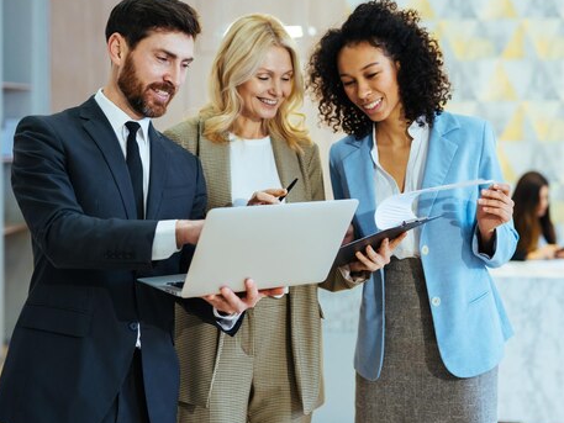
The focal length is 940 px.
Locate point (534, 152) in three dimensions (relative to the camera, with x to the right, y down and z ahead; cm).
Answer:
(170, -40, 626)

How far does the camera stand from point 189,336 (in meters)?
2.35

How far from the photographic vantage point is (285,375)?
234 centimetres

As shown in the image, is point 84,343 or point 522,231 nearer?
point 84,343

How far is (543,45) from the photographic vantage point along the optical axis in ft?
20.3

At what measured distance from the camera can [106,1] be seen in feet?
18.5

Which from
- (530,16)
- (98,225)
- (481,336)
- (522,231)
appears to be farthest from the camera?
(530,16)

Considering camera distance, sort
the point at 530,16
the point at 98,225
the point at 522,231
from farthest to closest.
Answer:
the point at 530,16, the point at 522,231, the point at 98,225

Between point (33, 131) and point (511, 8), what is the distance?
16.3ft

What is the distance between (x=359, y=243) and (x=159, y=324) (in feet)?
1.53

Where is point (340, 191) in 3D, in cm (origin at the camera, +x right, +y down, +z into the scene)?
(15, -5, 243)

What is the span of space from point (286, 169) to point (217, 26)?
3.13 meters

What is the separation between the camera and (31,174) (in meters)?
1.81

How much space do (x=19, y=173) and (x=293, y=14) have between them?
359 centimetres

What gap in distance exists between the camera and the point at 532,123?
20.5 feet

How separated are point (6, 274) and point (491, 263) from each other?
4865 millimetres

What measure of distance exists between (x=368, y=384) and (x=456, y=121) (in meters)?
0.69

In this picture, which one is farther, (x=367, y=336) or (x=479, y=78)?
(x=479, y=78)

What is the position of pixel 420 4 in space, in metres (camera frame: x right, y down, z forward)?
(0.93, -1.40, 6.30)

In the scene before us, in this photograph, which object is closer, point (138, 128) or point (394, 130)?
point (138, 128)

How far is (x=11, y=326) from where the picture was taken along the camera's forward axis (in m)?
6.55

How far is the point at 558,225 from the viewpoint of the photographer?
20.6 ft

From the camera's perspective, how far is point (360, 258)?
2.11m
